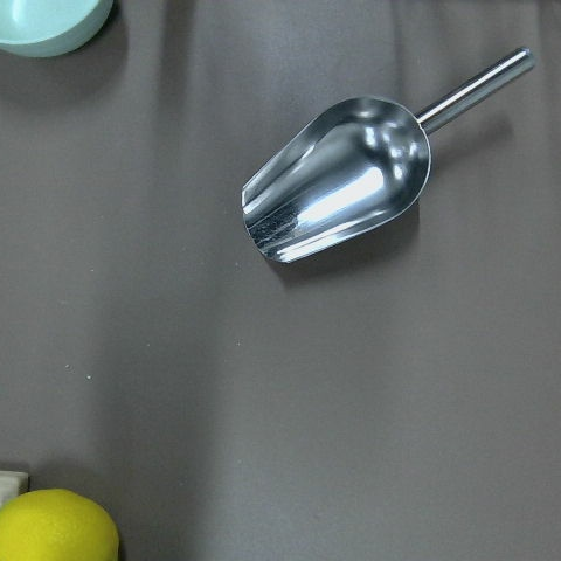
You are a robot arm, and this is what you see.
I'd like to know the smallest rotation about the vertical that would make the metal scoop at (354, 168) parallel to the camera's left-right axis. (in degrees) 25°
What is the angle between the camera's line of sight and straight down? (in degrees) 9°
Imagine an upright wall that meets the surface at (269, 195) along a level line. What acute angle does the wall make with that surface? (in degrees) 75°
